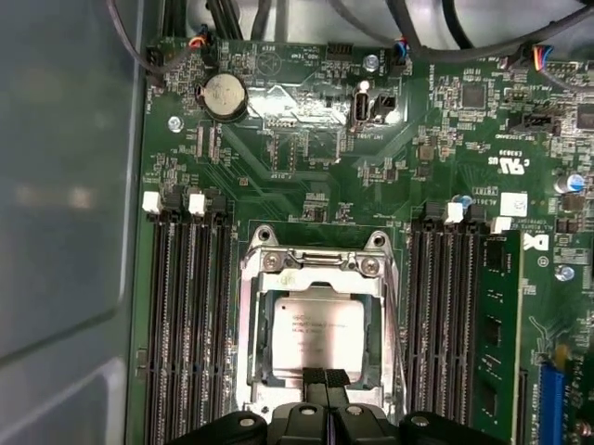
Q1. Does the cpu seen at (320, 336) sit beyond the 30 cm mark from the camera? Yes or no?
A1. No

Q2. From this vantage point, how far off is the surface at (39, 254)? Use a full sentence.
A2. The camera is separated from the surface at (39, 254) by 11.5 cm.

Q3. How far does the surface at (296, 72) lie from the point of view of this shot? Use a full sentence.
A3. Along the camera's viewing axis, the surface at (296, 72) is 18.1 cm out.

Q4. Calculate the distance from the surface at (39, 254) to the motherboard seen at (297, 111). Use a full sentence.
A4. The motherboard seen at (297, 111) lies at a distance from the surface at (39, 254) of about 12.4 cm.

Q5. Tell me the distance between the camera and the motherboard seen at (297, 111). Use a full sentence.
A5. The distance from the camera to the motherboard seen at (297, 111) is 18.1 cm.

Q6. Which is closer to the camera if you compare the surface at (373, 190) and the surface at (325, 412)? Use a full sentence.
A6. Checking the surface at (373, 190) against the surface at (325, 412), the one with less depth is the surface at (325, 412).

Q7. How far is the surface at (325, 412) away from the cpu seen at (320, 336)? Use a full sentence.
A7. The real-world distance between the surface at (325, 412) and the cpu seen at (320, 336) is approximately 6.4 cm.

